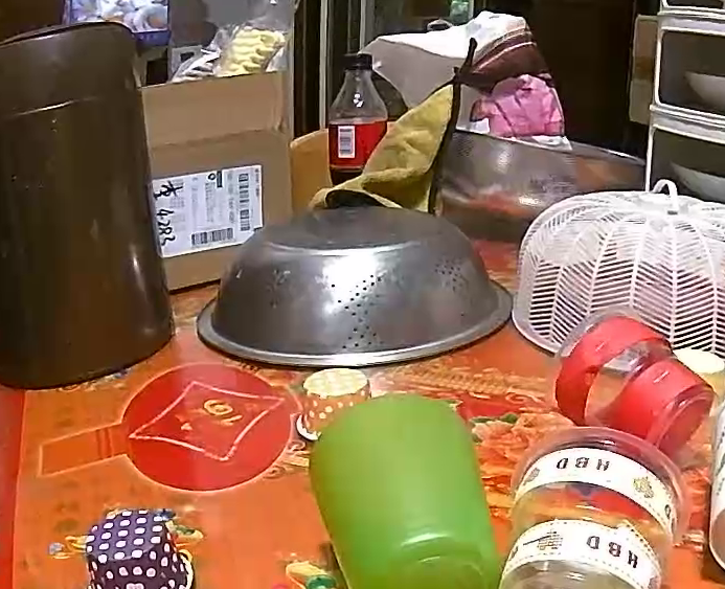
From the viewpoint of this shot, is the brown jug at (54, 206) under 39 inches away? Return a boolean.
True
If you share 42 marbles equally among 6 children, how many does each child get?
Each child gets 7 marbles.
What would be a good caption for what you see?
A metal colander and colorful cups crowd a bright orange patterned table.
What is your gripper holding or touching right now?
Nothing that I can see.
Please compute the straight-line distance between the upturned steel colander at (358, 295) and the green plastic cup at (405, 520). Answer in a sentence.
I get 12.0 inches.
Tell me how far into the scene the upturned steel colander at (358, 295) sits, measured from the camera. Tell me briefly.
Maybe 22.4 inches.
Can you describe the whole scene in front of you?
I see a cluttered table with a bright orange and red patterned covering. An upturned metal colander sits in the middle, surrounded by a green cup, clear containers with decorative bands, polka-dot paper cups, a white mesh cover and a tall dark brown container. Behind them are a cardboard box, a bottle with a red label and some cloth.
